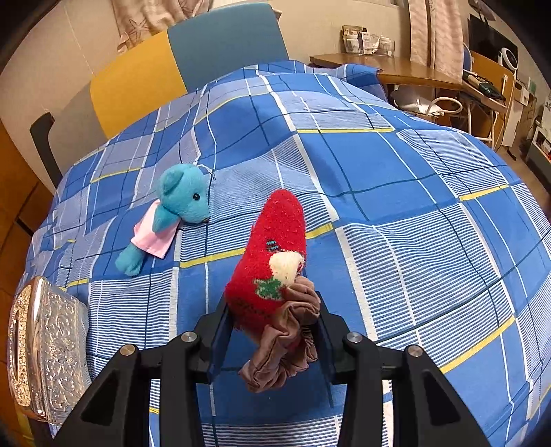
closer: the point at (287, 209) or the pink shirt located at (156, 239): the point at (287, 209)
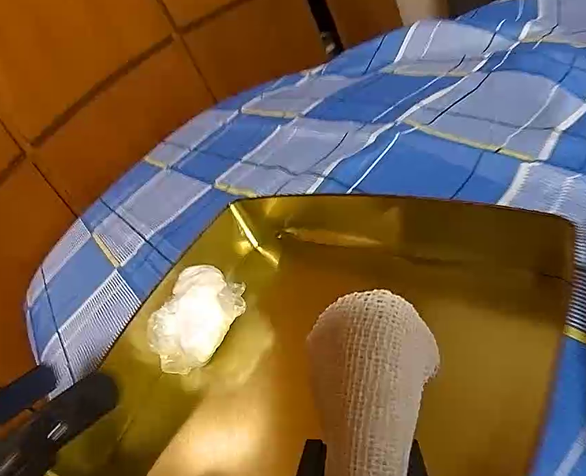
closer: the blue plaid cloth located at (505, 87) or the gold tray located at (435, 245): the gold tray
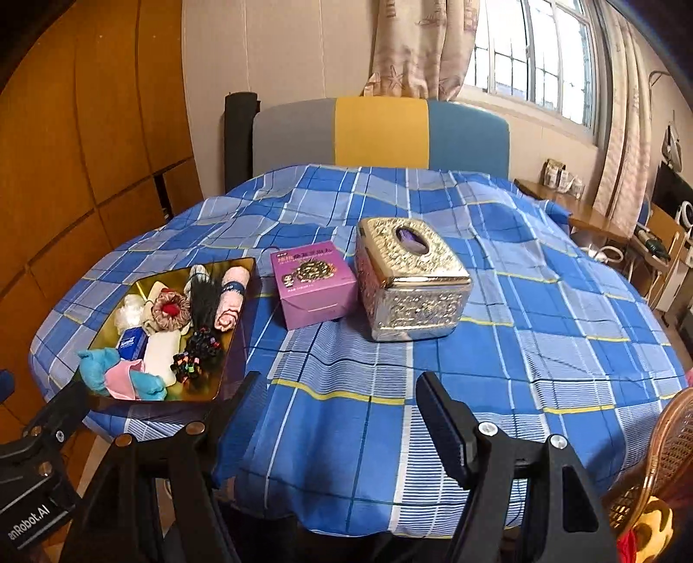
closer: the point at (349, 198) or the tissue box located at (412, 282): the tissue box located at (412, 282)
